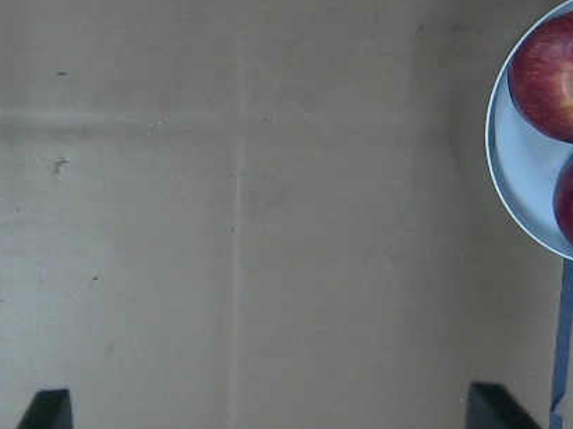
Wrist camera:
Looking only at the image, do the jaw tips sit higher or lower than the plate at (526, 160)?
lower
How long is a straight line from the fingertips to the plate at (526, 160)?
34 cm
